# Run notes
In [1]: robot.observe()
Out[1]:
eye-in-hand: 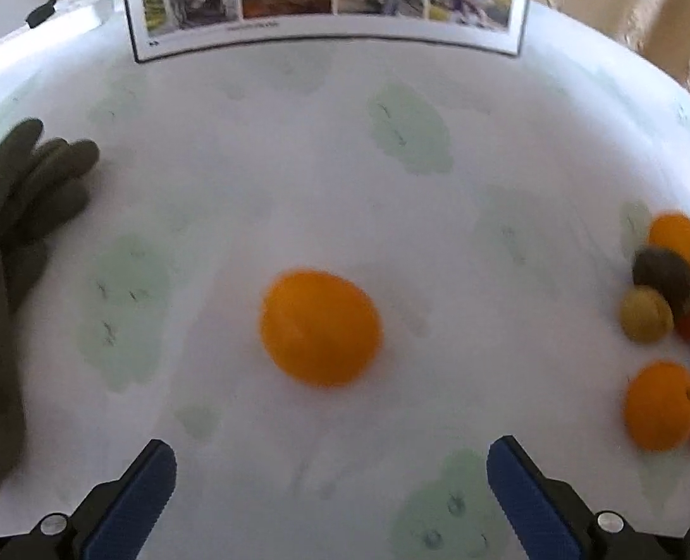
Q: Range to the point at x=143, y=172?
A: about 7.1 inches
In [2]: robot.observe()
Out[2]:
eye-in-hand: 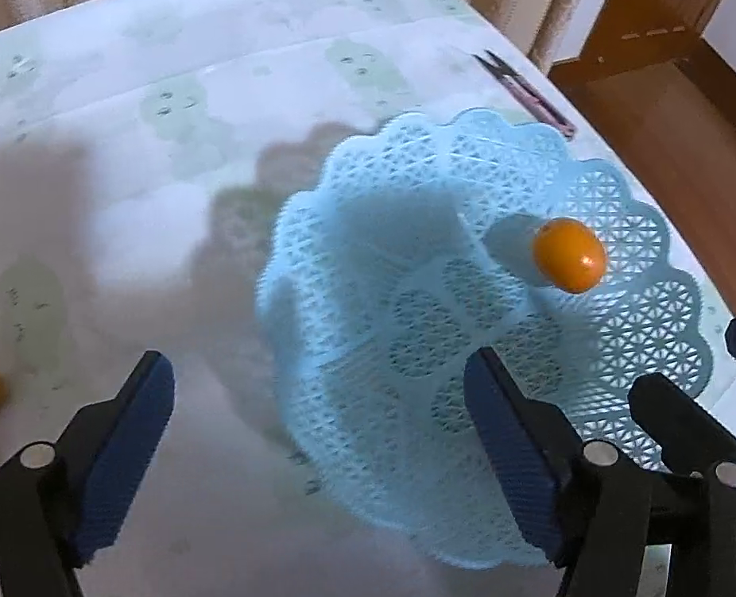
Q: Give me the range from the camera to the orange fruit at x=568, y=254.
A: about 9.0 inches
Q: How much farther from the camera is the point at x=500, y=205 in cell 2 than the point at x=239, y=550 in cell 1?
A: 6.1 inches
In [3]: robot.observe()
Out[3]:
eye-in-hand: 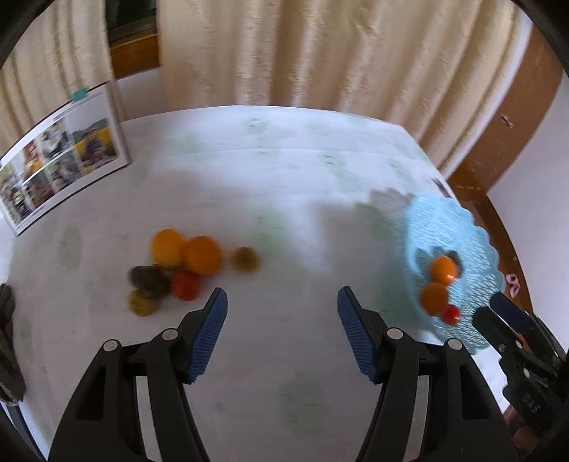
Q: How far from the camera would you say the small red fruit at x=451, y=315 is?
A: about 7.6 inches
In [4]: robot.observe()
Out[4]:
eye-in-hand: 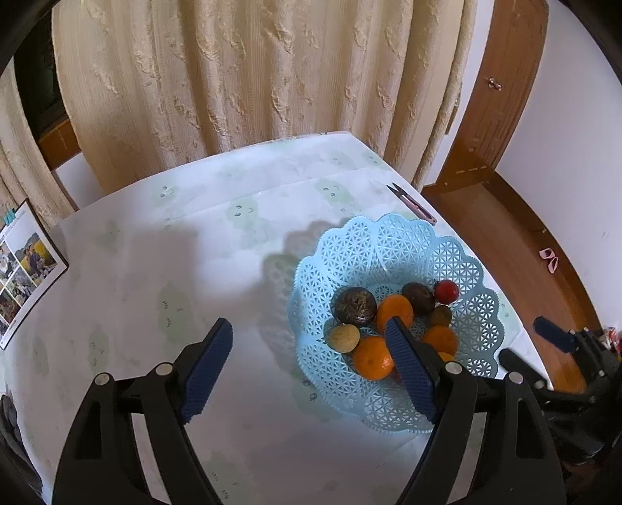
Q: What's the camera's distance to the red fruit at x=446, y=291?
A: about 8.6 inches
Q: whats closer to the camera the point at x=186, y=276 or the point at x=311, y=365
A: the point at x=311, y=365
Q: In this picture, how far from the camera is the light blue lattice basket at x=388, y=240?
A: about 10.1 inches
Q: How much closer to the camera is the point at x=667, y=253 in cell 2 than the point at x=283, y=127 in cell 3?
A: 4.9 inches
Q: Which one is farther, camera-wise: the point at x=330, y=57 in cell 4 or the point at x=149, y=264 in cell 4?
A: the point at x=330, y=57 in cell 4
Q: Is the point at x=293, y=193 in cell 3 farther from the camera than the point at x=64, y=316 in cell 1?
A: yes
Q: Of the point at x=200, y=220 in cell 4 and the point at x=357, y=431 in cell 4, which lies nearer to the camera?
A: the point at x=357, y=431 in cell 4
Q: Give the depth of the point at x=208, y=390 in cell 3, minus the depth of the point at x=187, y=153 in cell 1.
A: -1.5 inches
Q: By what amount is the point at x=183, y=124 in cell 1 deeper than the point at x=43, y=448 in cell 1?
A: about 3.4 inches
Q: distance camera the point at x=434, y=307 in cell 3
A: about 7.4 inches
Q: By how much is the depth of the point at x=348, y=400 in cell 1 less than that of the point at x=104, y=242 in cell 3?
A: 2.8 inches
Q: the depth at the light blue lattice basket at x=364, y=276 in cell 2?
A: about 9.4 inches
